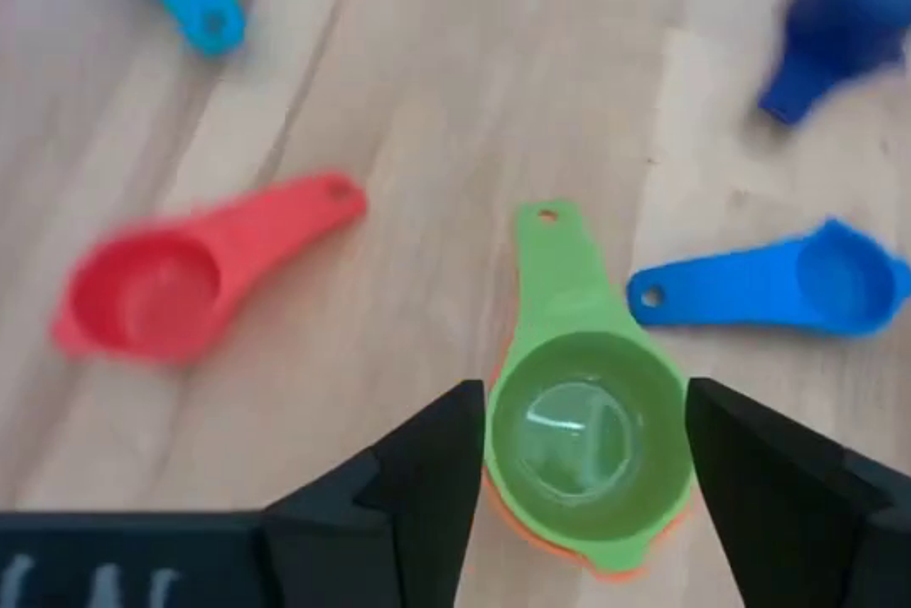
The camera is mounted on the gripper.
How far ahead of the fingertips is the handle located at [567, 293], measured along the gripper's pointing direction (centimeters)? 10.5cm more.
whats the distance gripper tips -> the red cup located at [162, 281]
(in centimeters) It's 22.4cm.
